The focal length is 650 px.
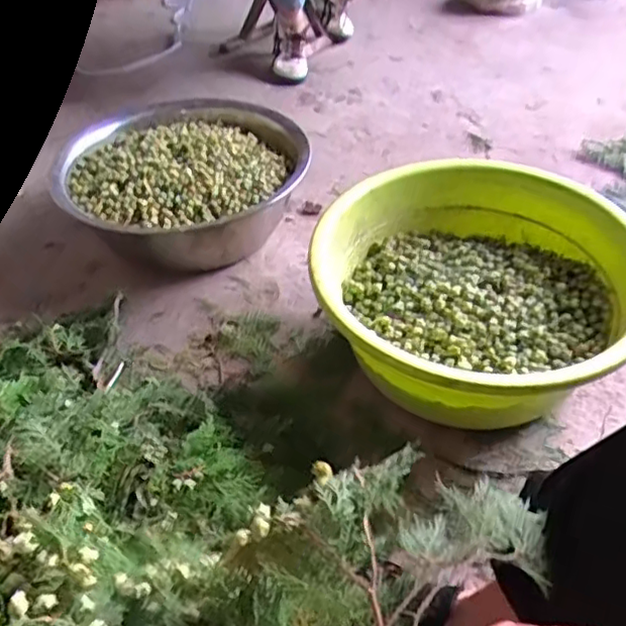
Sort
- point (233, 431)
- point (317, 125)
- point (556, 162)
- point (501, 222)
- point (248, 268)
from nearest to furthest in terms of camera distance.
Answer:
point (233, 431) → point (501, 222) → point (248, 268) → point (556, 162) → point (317, 125)

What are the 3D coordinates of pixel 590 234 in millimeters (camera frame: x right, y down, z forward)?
(413, -117, 962)

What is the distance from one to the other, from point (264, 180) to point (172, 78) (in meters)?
0.92

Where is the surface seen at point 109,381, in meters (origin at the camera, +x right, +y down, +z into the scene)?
(-0.292, 0.098, 0.929)

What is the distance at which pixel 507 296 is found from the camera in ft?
2.97

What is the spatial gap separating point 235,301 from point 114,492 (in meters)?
0.41

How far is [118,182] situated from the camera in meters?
1.10

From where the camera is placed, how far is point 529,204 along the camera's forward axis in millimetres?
991

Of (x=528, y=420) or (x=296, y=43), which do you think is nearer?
(x=528, y=420)

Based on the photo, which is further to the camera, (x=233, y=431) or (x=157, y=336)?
(x=157, y=336)

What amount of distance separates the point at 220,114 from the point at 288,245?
32.3cm

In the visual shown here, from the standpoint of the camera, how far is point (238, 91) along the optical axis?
5.614 ft

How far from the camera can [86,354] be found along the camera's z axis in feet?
3.15

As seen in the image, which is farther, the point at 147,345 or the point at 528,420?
the point at 147,345

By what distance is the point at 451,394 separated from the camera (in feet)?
2.42

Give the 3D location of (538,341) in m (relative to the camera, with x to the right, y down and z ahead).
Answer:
(0.296, 0.038, 0.847)

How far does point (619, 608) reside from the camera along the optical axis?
494mm

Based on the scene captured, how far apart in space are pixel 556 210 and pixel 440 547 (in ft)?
2.12

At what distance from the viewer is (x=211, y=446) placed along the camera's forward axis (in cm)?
78.3

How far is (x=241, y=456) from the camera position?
0.79 m

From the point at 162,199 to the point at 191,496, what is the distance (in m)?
0.52

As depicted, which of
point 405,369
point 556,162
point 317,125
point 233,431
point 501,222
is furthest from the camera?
point 317,125

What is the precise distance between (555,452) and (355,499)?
20.07 inches
